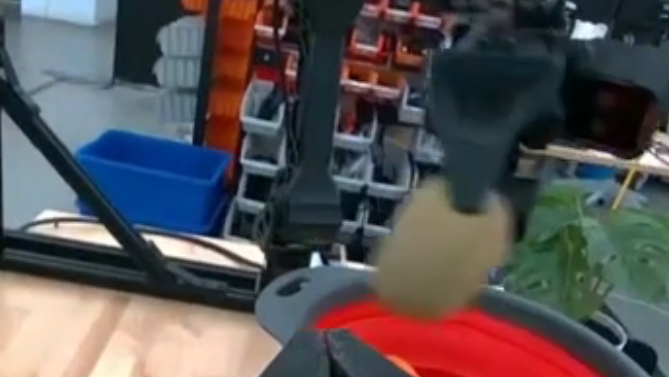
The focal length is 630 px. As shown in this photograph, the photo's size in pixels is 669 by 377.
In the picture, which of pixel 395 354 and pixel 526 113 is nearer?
pixel 526 113

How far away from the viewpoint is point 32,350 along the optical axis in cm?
58.6

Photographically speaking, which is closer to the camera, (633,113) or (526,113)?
(526,113)

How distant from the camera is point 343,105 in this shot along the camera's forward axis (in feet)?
7.819

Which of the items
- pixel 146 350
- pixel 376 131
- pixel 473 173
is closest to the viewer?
pixel 473 173

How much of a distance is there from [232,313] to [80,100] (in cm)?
395.5

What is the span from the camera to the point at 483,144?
0.966 ft

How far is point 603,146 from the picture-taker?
35.4 centimetres

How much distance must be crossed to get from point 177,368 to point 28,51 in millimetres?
5150

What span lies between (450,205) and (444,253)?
22 mm

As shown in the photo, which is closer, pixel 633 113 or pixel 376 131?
pixel 633 113

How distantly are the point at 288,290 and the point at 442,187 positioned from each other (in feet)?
0.406

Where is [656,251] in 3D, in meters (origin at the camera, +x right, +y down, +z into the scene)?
(0.290, 0.059, 0.606)

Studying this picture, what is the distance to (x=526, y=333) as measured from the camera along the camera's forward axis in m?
0.404

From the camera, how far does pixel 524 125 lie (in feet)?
1.030

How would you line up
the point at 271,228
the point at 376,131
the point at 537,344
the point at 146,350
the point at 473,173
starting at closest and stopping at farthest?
the point at 473,173 → the point at 537,344 → the point at 146,350 → the point at 271,228 → the point at 376,131

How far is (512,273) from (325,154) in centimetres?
22.8

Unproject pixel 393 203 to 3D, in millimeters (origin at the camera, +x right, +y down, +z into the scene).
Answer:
(216, 60, 2435)

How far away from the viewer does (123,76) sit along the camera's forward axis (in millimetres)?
4747

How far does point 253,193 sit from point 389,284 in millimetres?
2338

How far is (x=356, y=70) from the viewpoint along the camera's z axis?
7.886 feet

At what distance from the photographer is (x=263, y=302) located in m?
0.346

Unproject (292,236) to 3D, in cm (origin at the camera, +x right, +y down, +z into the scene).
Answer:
(-4.9, 5.4, 70.4)
